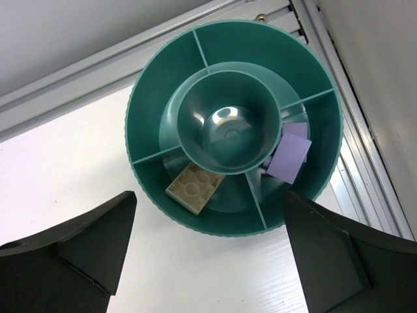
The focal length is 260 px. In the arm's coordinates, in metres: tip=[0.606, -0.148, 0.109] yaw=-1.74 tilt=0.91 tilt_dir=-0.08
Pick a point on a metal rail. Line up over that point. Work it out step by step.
Metal rail: pixel (78, 72)
Going straight down, the gripper lands at: (218, 188)
Offset right in the image ≈ -0.174 m
Offset up in the image ≈ 0.136 m
Image right, in the arm's axes = (cos(yaw), sin(yaw)) = (cos(-1.74), sin(-1.74)) = (-0.168, -0.986)
Image up, in the arm's axes = (-sin(yaw), cos(yaw)) = (0.986, -0.168)
Move = offset right × image right + offset up × image up = -0.174 × (-0.168, -0.986) + 0.136 × (0.986, -0.168) = (0.163, 0.149) m
New position = tip + move = (0.606, -0.148) + (0.163, 0.149) = (0.769, 0.001) m
Distance to move = √(0.163² + 0.149²) = 0.221 m
Lined up before moving (within 0.02 m)? 0.221 ≥ 0.02, so no
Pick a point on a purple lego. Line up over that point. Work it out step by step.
Purple lego: pixel (290, 157)
Going straight down, the gripper lands at: (218, 188)
Offset right in the image ≈ 0.054 m
Offset up in the image ≈ 0.024 m
Image right, in the arm's axes = (cos(yaw), sin(yaw)) = (cos(-1.74), sin(-1.74)) = (-0.168, -0.986)
Image up, in the arm's axes = (-sin(yaw), cos(yaw)) = (0.986, -0.168)
Move = offset right × image right + offset up × image up = 0.054 × (-0.168, -0.986) + 0.024 × (0.986, -0.168) = (0.015, -0.057) m
New position = tip + move = (0.606, -0.148) + (0.015, -0.057) = (0.621, -0.205) m
Distance to move = √(0.015² + (-0.057)²) = 0.059 m
Lined up before moving (within 0.02 m)? 0.059 ≥ 0.02, so no
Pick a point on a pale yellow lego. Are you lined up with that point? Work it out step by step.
Pale yellow lego: pixel (196, 188)
Going straight down, the gripper lands at: (218, 188)
Offset right in the image ≈ -0.018 m
Offset up in the image ≈ 0.002 m
Image right, in the arm's axes = (cos(yaw), sin(yaw)) = (cos(-1.74), sin(-1.74)) = (-0.168, -0.986)
Image up, in the arm's axes = (-sin(yaw), cos(yaw)) = (0.986, -0.168)
Move = offset right × image right + offset up × image up = -0.018 × (-0.168, -0.986) + 0.002 × (0.986, -0.168) = (0.005, 0.017) m
New position = tip + move = (0.606, -0.148) + (0.005, 0.017) = (0.611, -0.131) m
Distance to move = √(0.005² + 0.017²) = 0.018 m
Lined up (within 0.02 m)? 0.018 < 0.02, so yes
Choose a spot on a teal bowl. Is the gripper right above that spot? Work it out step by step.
Teal bowl: pixel (140, 98)
Going straight down, the gripper lands at: (218, 188)
Offset right in the image ≈ -0.055 m
Offset up in the image ≈ 0.070 m
Image right, in the arm's axes = (cos(yaw), sin(yaw)) = (cos(-1.74), sin(-1.74)) = (-0.168, -0.986)
Image up, in the arm's axes = (-sin(yaw), cos(yaw)) = (0.986, -0.168)
Move = offset right × image right + offset up × image up = -0.055 × (-0.168, -0.986) + 0.070 × (0.986, -0.168) = (0.078, 0.042) m
New position = tip + move = (0.606, -0.148) + (0.078, 0.042) = (0.684, -0.106) m
Distance to move = √(0.078² + 0.042²) = 0.089 m
Lined up (within 0.02 m)? 0.089 ≥ 0.02, so no
